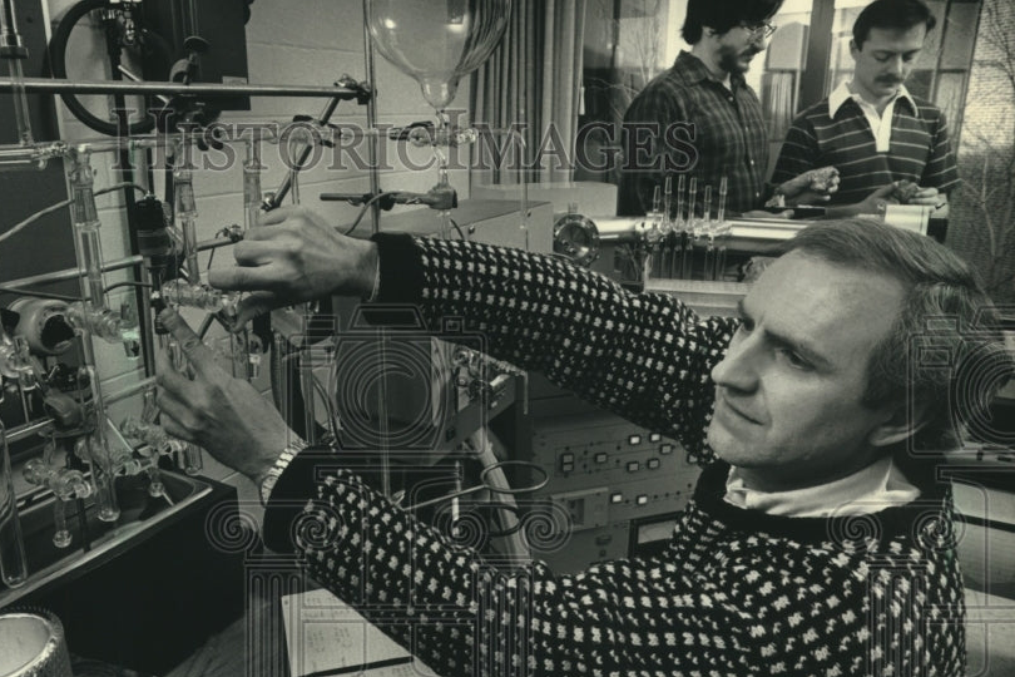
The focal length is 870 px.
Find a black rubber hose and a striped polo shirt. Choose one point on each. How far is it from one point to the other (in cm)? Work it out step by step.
Black rubber hose: pixel (62, 70), depth ≈ 110.6 cm
Striped polo shirt: pixel (860, 151), depth ≈ 237.8 cm
Gap across the image ≈ 171.3 cm
Depth gap = 237.8 - 110.6 = 127.2 cm
Straight-line distance = sqrt(gap across the image^2 + depth gap^2) = sqrt(171.3^2 + 127.2^2) = 213.4 cm
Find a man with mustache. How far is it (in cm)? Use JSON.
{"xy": [708, 98], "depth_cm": 229.2}
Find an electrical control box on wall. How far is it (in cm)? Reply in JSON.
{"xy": [193, 15], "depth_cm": 117.1}
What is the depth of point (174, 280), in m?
0.802
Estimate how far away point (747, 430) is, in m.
0.852
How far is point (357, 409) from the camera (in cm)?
119.7
